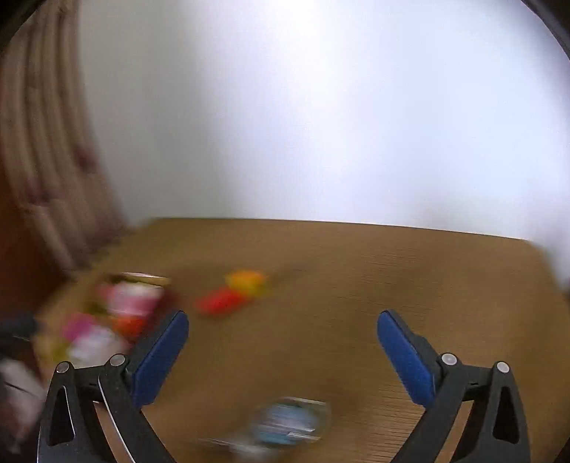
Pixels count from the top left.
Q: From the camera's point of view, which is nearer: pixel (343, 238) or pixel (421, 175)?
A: pixel (421, 175)
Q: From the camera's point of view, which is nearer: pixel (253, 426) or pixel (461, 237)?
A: pixel (253, 426)
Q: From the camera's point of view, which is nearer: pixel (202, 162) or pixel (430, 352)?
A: pixel (430, 352)
